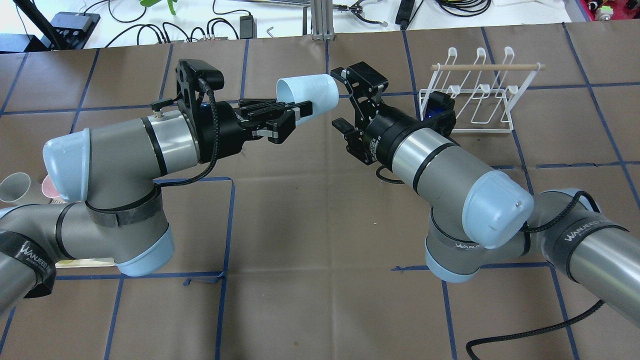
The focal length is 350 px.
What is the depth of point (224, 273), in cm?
79.7
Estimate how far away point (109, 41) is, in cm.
120.8
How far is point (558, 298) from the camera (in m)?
0.736
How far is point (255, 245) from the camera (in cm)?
82.0
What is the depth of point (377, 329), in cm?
72.8
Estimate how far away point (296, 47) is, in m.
1.067
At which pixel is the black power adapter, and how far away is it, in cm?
(248, 26), 121.0 cm
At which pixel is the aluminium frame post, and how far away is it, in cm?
(322, 29), 103.2 cm
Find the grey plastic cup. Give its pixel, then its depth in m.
(15, 186), 0.862 m
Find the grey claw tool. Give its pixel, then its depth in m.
(356, 8), 1.220 m
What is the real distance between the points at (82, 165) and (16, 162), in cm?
80.9
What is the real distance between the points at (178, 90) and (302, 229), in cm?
47.5
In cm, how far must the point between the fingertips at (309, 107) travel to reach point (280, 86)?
7.0
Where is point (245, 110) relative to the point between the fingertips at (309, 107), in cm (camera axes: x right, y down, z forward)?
-8.8, 1.5, -5.0
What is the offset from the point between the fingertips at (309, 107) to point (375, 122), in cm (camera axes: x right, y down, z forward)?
9.1, 3.7, -8.1
